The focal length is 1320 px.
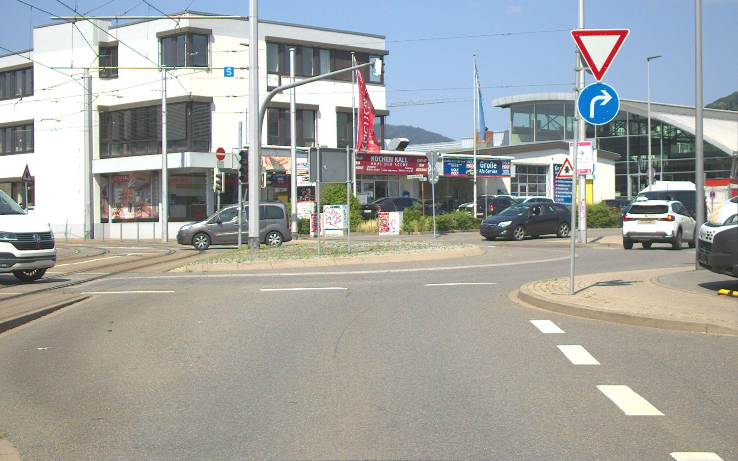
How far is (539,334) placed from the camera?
15.3 m

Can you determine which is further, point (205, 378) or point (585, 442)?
point (205, 378)

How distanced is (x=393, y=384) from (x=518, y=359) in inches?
82.5

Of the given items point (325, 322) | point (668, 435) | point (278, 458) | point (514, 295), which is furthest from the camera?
point (514, 295)

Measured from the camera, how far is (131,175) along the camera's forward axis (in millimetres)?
71889

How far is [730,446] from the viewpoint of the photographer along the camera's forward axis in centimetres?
821

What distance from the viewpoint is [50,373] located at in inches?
470

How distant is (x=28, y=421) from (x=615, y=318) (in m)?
9.05

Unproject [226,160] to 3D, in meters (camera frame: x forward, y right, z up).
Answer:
(65.96, -6.99, 3.26)

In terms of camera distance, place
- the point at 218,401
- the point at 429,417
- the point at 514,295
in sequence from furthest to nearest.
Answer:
the point at 514,295
the point at 218,401
the point at 429,417

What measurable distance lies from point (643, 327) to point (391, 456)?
8.72m

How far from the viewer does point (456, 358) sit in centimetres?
1312

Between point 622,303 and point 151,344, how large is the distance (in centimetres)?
665

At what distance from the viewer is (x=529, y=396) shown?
10589mm

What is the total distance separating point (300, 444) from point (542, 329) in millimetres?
7912

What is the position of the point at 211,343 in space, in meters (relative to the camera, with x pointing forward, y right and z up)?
(14.53, -1.71, -1.29)

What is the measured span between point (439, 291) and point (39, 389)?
38.2 ft

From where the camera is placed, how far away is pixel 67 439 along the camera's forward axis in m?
8.54

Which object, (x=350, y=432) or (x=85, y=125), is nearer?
(x=350, y=432)

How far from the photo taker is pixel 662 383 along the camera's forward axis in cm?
1112

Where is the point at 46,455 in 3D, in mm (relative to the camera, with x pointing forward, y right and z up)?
(8009, -1948, -1385)

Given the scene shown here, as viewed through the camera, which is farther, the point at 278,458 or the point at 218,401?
the point at 218,401

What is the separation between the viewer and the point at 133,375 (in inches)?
465
